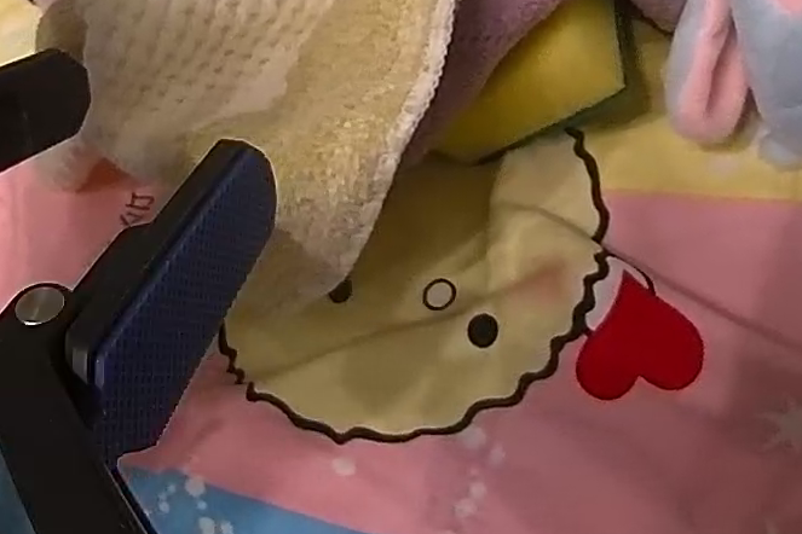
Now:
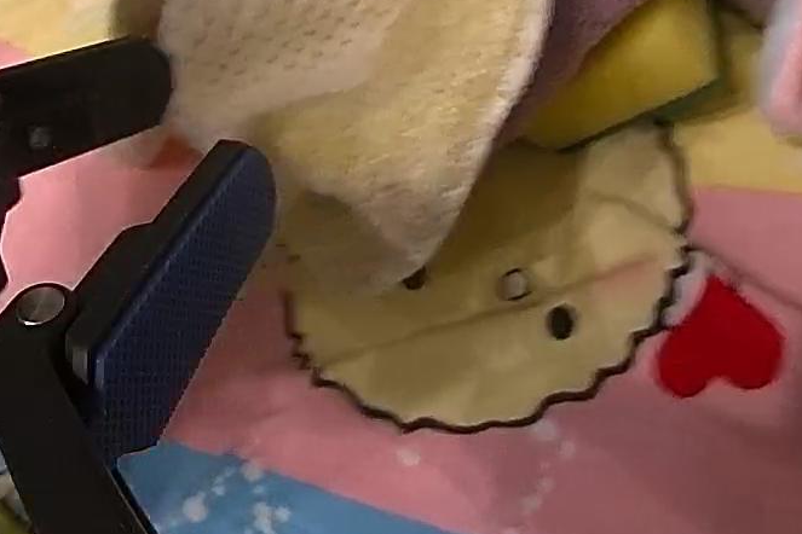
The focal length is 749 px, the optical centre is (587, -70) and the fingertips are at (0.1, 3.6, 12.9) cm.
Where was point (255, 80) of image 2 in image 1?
[176, 101]
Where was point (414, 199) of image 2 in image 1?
[331, 214]
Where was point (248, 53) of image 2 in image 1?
[169, 75]
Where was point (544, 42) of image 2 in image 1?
[449, 57]
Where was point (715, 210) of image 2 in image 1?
[629, 216]
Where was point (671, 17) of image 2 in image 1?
[579, 28]
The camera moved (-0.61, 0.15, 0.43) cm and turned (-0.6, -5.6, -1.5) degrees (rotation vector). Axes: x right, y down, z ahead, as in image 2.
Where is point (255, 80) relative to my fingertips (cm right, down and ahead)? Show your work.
Same point in image 1: (176, 101)
Lens distortion: too large to triangulate
Depth by eye ≈ 17.1 cm
Right of the camera ≈ -8.3 cm
Down from the camera ≈ 3.7 cm
From the fingertips = (right, down, depth) - fingertips = (-8.3, 3.7, 17.1) - (0.1, 3.6, 12.9) = (-8.4, 0.1, 4.2) cm
Is that point where the fingertips would close? no
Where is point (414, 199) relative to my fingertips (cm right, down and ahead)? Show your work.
Same point in image 1: (331, 214)
Lens distortion: too large to triangulate
Depth by eye ≈ 14.7 cm
Right of the camera ≈ -3.6 cm
Down from the camera ≈ 5.7 cm
From the fingertips = (right, down, depth) - fingertips = (-3.6, 5.7, 14.7) - (0.1, 3.6, 12.9) = (-3.7, 2.1, 1.8) cm
Is that point where the fingertips would close? no
